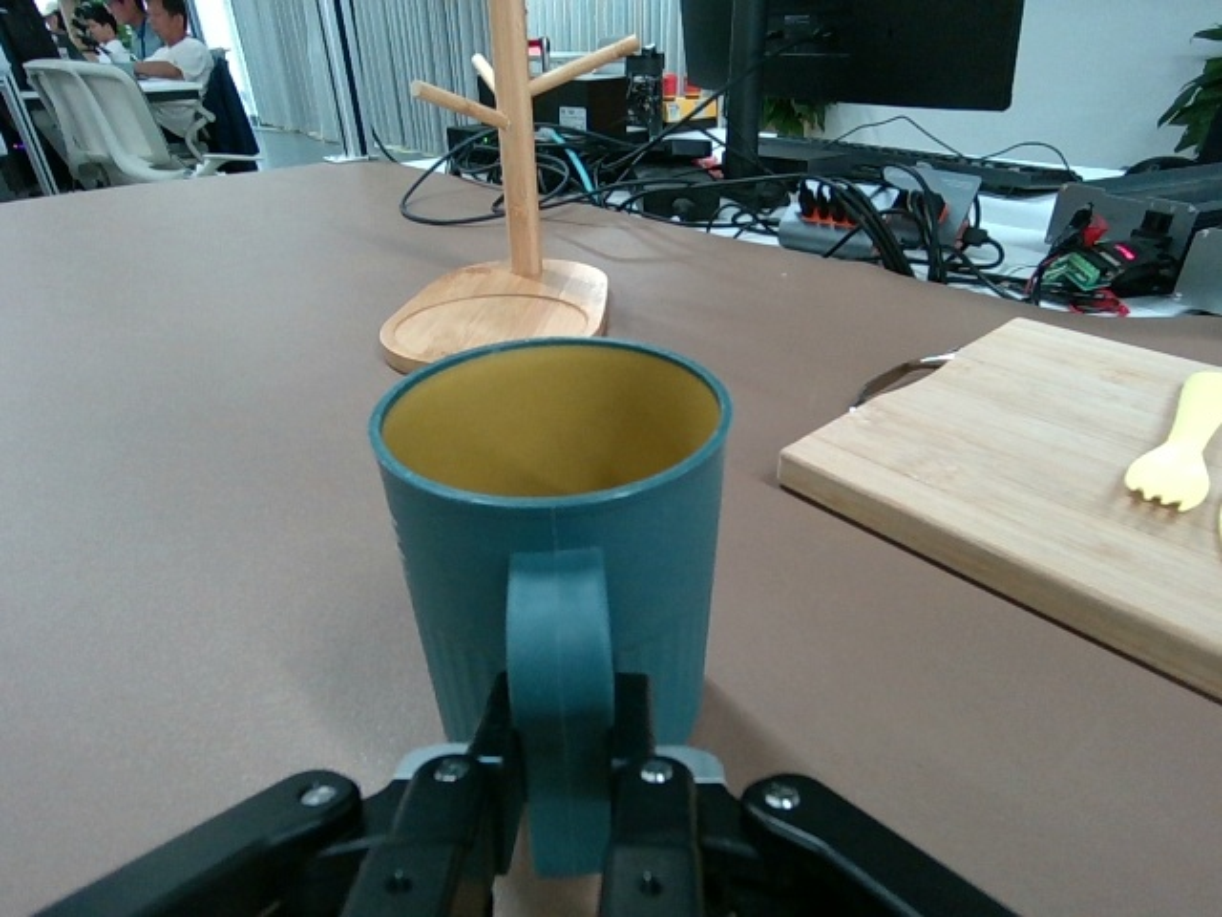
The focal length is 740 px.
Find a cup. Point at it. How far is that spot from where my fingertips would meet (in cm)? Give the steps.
Where the fingertips would meet: pixel (570, 746), depth ≈ 16.4 cm
Cup: pixel (548, 463), depth ≈ 21.5 cm
Ahead = object depth − fingertip depth = 21.5 − 16.4 = 5.1 cm
Right of the fingertips ≈ -0.9 cm
Down from the fingertips ≈ -6.3 cm
Distance = √(ahead² + right² + down²) = √(5.1² + (-0.9)² + (-6.3)²) = 8.2 cm
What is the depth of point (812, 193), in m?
0.66
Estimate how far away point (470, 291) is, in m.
0.52
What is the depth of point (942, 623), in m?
0.24
